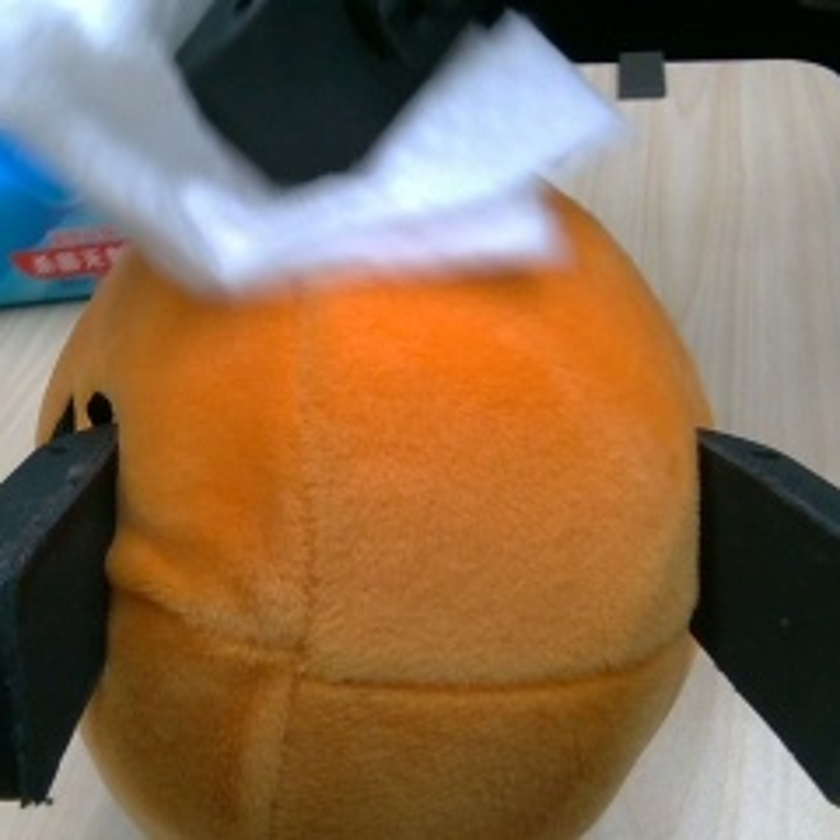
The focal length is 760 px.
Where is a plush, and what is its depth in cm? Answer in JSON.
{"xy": [400, 568], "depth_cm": 6.9}
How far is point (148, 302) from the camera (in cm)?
8.4
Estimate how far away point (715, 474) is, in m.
0.09
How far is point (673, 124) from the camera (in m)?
0.33
